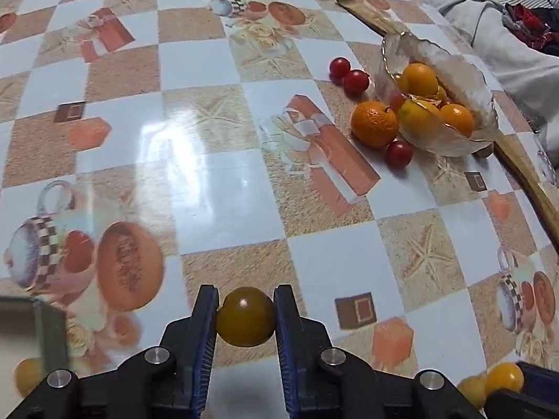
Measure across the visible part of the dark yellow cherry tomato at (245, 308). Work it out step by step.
True size: about 2.3 cm
Endpoints: (245, 286), (245, 348)
Size in pixels = 348 - 286 = 62 px
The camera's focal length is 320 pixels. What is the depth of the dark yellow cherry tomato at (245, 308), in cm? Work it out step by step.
Depth = focal length * true size / size in pixels = 320 * 2.3 / 62 = 11.9 cm
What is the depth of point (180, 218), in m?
0.19
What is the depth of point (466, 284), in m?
0.19
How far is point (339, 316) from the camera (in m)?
0.17
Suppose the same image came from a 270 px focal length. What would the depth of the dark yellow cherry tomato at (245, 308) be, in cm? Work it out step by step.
Depth = focal length * true size / size in pixels = 270 * 2.3 / 62 = 10.0 cm
